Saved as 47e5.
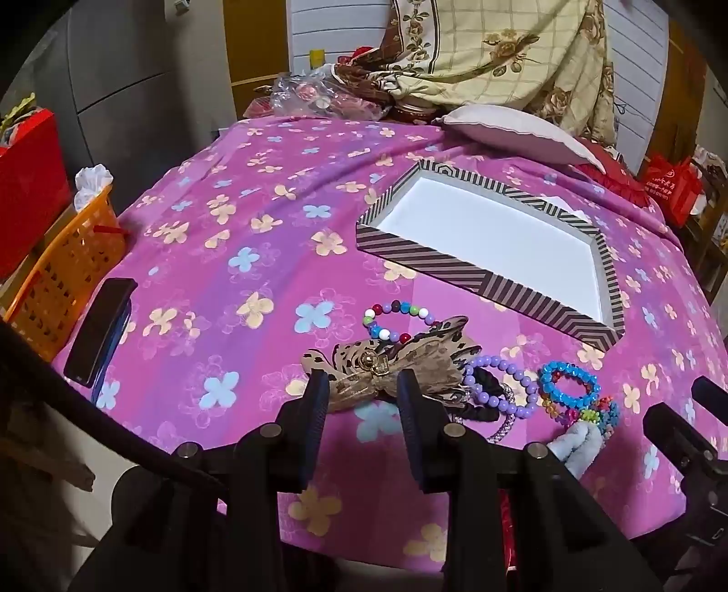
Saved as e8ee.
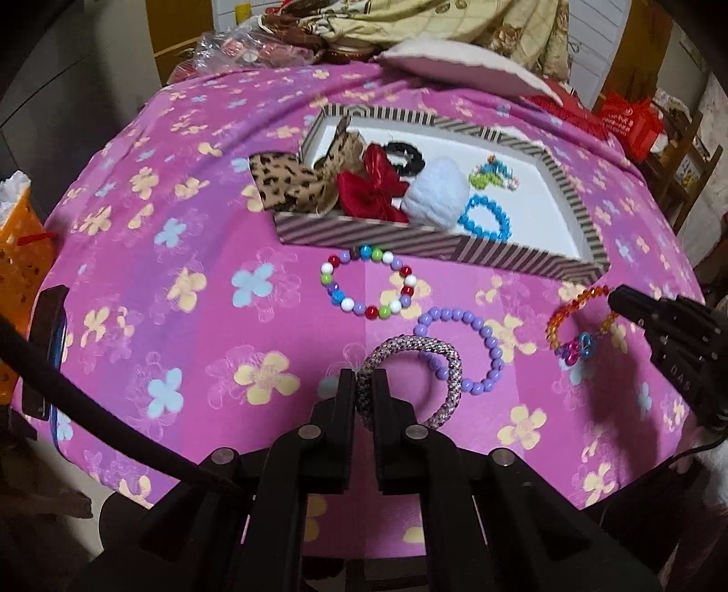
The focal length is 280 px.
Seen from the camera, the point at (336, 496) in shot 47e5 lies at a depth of 6.6 inches.
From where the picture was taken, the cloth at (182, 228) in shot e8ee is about 9.3 inches away.
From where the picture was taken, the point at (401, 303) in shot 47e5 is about 10.6 inches away.
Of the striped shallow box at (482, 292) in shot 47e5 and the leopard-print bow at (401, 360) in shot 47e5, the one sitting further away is the striped shallow box.
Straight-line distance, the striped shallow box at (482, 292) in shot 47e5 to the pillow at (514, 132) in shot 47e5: 17.6 inches.
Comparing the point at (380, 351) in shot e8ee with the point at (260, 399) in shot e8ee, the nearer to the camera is the point at (380, 351) in shot e8ee.
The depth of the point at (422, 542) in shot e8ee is 5.2 inches.
